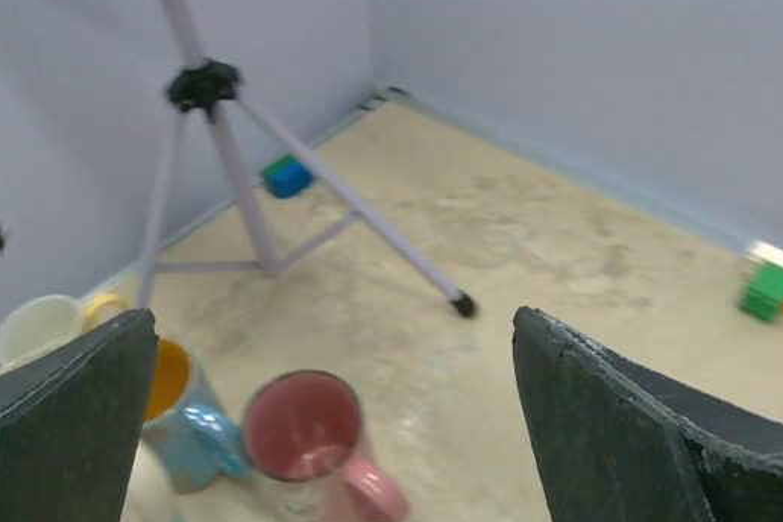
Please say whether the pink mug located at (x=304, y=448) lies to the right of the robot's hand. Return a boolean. false
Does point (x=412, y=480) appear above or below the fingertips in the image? below
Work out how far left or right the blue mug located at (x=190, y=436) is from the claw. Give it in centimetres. left by 11.0 centimetres
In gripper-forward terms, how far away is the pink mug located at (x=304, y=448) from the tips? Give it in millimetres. ~168 millimetres
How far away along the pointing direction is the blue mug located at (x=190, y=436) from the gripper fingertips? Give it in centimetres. ~15.8 centimetres
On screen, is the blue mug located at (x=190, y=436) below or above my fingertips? below
